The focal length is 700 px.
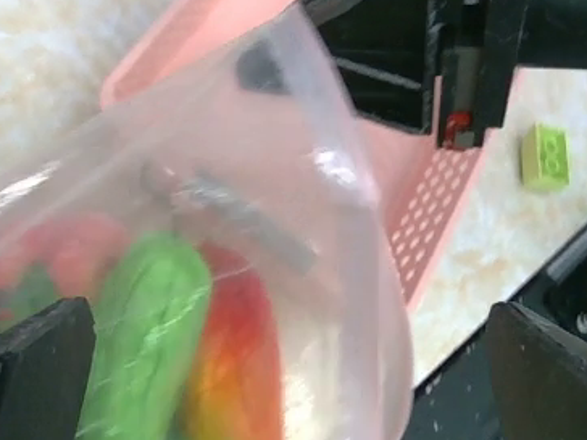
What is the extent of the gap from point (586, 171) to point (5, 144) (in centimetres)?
46.6

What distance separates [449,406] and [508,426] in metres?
0.370

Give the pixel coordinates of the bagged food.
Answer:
(144, 345)

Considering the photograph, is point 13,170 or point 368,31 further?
point 13,170

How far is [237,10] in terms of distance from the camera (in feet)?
1.649

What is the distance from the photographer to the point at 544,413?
0.360 ft

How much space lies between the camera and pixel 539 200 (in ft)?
1.880

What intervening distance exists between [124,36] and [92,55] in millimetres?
27

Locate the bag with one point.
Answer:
(234, 215)

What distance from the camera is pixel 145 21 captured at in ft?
1.554

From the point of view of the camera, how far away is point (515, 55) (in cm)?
20.8

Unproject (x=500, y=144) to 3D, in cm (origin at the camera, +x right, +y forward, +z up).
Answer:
(16.9, 57.3, 6.2)

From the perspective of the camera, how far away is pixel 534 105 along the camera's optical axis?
60.3 cm

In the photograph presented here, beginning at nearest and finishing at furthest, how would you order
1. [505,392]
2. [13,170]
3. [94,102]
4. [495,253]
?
[505,392] → [13,170] → [94,102] → [495,253]

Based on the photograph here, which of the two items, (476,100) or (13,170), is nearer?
(476,100)

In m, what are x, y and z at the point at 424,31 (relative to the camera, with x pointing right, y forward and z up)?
(0.043, 0.231, 0.062)

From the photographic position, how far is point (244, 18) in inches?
19.83

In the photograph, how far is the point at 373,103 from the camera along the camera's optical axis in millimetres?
262
